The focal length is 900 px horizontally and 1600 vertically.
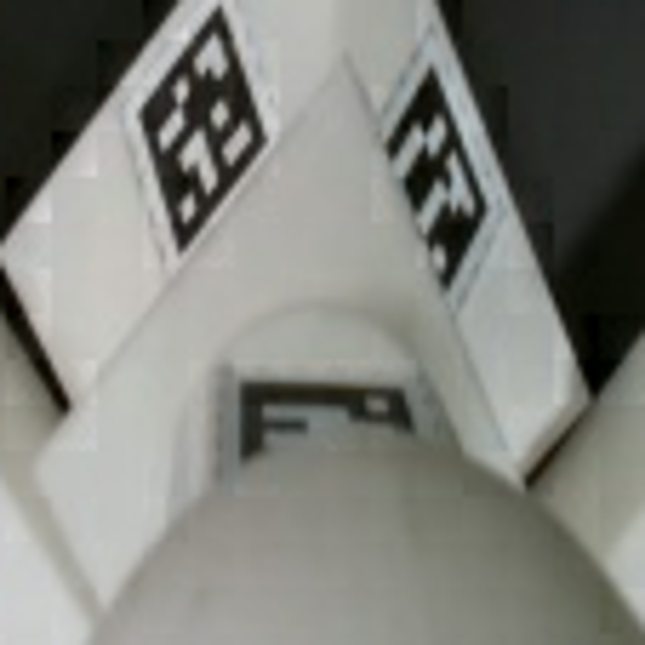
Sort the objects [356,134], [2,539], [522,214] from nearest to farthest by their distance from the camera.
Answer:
1. [356,134]
2. [2,539]
3. [522,214]

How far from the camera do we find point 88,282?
17.8cm

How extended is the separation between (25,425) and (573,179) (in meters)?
0.113

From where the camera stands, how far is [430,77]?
0.561 ft

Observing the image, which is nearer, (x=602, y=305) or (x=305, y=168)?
(x=305, y=168)

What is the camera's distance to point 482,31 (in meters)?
0.181

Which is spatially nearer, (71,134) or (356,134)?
(356,134)

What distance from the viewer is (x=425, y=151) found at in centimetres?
17.1

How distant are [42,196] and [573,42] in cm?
10.8

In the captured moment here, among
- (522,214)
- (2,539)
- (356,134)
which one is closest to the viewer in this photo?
(356,134)

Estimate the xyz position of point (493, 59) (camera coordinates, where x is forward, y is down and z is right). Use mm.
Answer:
(182, -30, 34)

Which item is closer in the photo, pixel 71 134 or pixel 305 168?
pixel 305 168

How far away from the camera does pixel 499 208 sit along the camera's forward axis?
177mm

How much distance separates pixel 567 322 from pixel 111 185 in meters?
0.096

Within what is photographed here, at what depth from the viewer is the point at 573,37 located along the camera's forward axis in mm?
182

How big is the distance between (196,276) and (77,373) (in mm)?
61

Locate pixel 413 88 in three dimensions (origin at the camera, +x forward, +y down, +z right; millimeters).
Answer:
(170, -25, 17)

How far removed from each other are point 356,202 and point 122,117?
6.9 centimetres

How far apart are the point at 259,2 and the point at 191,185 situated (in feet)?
0.076

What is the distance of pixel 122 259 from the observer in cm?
17.6

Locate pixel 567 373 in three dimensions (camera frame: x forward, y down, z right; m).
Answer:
(0.182, 0.006, 0.049)

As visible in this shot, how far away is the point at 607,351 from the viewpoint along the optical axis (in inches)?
7.57

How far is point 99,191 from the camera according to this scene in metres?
0.176
